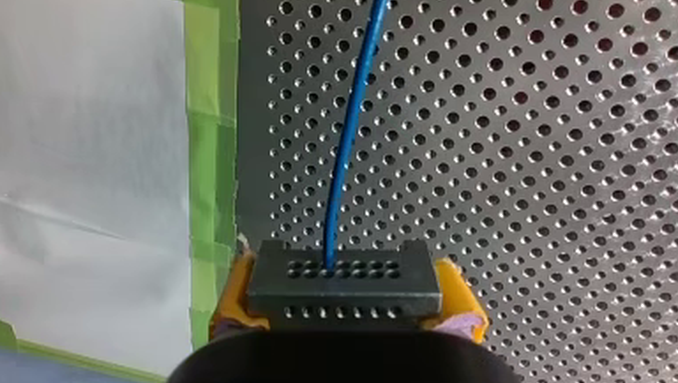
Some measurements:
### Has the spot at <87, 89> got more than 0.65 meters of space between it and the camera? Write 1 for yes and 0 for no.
0

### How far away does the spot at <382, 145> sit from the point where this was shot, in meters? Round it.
About 0.39 meters.

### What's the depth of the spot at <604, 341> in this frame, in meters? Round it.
Around 0.44 meters.

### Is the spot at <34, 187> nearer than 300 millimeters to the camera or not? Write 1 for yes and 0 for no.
0

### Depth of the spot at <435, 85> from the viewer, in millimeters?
That's 360 millimeters.

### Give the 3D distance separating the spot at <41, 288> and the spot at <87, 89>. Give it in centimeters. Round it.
Close to 28 centimeters.

